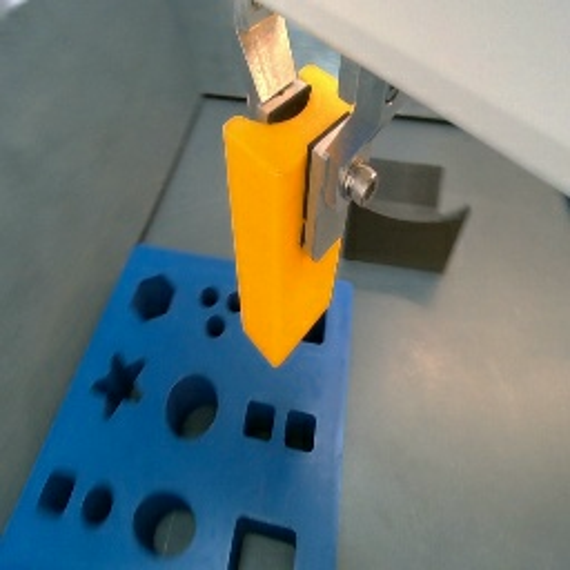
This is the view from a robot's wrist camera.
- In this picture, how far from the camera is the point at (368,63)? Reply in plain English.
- Approximately 7.6 centimeters.
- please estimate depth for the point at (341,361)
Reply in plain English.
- It's about 29.9 centimeters away.
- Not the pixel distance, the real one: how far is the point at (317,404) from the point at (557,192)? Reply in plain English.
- I get 42.3 centimeters.
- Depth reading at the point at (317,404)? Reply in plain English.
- 28.2 centimeters, roughly.
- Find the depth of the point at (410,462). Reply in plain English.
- The point at (410,462) sits about 30.7 centimeters away.
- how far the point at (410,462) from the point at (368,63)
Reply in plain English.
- Estimated: 29.4 centimeters.
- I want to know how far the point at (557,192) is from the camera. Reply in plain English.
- The depth is 46.4 centimeters.
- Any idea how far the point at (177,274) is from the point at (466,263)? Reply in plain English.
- 33.0 centimeters or so.
